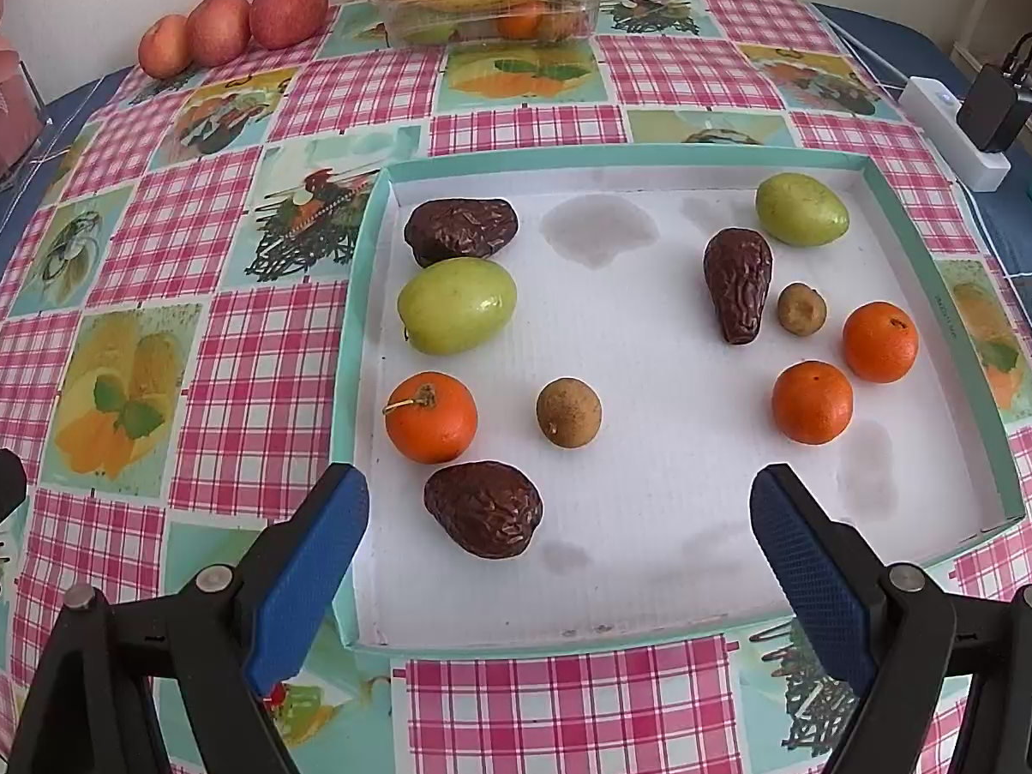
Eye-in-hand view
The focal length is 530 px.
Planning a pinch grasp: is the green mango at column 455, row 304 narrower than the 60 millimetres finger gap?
Yes
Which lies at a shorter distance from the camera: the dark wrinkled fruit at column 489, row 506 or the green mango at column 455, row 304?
The dark wrinkled fruit
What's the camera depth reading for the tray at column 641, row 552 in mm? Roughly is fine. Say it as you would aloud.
One hundred eighty millimetres
